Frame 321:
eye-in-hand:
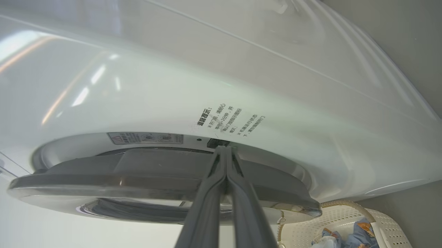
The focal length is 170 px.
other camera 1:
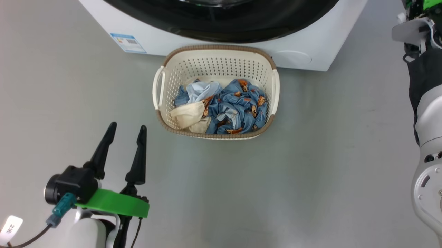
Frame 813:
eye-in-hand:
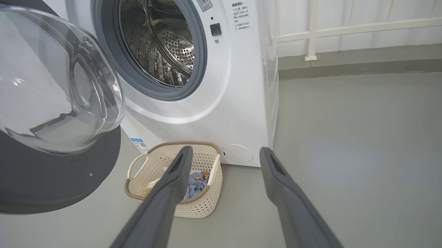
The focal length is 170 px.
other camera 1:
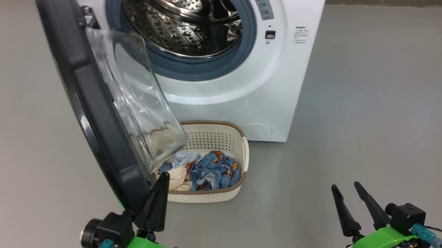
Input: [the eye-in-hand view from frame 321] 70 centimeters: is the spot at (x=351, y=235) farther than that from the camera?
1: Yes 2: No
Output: 2
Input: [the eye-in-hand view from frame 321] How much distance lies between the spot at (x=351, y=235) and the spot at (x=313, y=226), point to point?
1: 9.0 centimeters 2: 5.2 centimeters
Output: 1
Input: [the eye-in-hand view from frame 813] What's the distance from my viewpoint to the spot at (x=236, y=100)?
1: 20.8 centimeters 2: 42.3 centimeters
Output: 2
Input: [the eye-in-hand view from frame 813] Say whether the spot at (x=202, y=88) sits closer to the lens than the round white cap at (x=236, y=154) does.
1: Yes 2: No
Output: 1
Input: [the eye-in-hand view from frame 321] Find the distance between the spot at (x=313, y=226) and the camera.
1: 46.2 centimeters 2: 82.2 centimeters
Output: 1
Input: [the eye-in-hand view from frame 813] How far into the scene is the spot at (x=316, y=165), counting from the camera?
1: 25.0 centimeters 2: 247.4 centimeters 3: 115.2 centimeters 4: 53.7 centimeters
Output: 4
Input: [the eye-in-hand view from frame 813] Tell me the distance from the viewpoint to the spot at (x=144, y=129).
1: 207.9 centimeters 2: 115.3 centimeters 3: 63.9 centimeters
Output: 3
